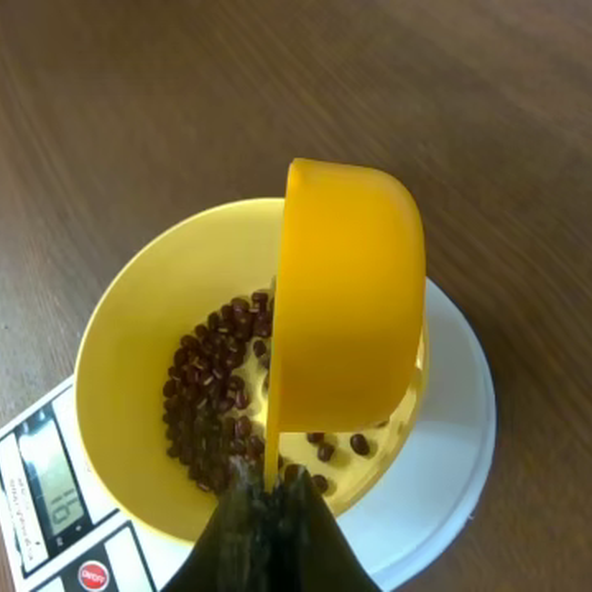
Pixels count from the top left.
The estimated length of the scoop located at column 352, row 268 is 6 centimetres.
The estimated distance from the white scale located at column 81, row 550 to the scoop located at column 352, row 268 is 19 centimetres.
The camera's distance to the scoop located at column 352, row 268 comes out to 11 centimetres.
